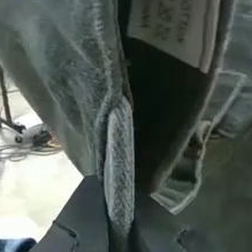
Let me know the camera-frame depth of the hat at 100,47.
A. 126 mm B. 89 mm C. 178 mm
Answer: B
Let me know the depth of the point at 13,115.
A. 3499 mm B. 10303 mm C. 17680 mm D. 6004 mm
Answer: A
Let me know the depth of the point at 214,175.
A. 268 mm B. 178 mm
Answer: B
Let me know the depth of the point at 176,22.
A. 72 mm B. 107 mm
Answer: B
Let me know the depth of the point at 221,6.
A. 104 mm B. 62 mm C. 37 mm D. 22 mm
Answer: A
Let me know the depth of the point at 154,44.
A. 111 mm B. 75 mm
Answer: A
